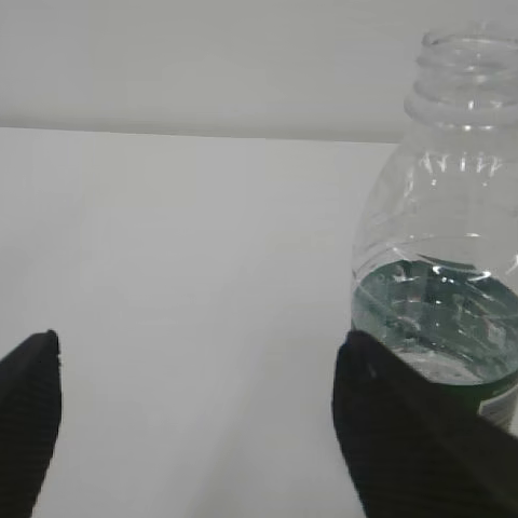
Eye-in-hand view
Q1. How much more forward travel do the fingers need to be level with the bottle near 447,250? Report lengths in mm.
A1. About 42 millimetres along the axis.

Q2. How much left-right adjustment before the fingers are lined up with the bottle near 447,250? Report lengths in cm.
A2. Something like 7.7 centimetres right.

